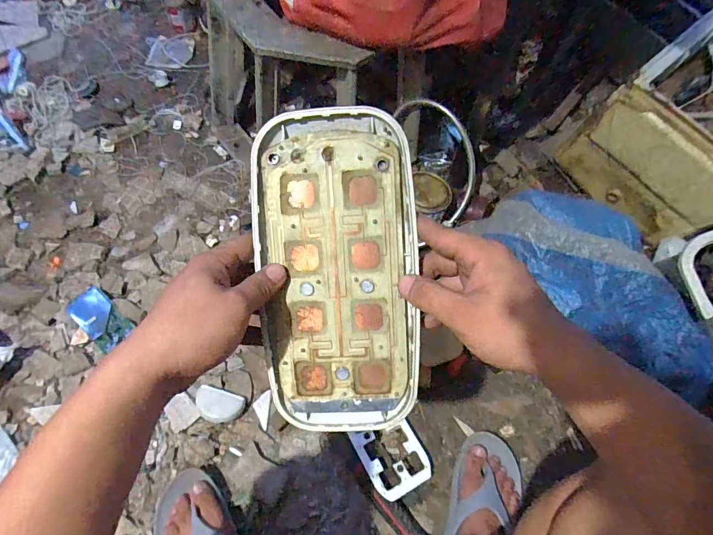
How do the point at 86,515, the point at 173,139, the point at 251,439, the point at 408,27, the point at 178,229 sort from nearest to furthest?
the point at 86,515, the point at 408,27, the point at 251,439, the point at 178,229, the point at 173,139

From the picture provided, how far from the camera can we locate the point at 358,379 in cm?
32.6

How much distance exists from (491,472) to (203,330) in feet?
1.960

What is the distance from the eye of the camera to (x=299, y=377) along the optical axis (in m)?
0.327

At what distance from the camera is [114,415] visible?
21.3 cm

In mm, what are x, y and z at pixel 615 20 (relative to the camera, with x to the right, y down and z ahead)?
(626, -601, 1032)

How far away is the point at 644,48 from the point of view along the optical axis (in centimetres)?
106.0

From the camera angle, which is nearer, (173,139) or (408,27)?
(408,27)

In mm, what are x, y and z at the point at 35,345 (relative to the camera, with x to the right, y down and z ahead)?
(-595, 144, 729)

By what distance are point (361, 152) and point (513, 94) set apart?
0.852 meters

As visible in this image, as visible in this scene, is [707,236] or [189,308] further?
[707,236]

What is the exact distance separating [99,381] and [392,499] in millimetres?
565

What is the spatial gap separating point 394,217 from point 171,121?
0.919 meters

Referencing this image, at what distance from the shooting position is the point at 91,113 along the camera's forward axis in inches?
39.74

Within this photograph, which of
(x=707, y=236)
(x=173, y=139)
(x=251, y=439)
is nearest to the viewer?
(x=707, y=236)

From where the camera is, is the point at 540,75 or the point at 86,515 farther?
the point at 540,75

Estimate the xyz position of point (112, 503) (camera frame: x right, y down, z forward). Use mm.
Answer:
(-135, 130, 220)

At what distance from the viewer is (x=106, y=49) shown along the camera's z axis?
42.74 inches

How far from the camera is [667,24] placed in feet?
3.468

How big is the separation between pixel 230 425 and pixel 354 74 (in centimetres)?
63.4

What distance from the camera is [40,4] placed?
1.179m

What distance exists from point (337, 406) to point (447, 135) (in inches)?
30.62

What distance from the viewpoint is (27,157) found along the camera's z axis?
928 mm
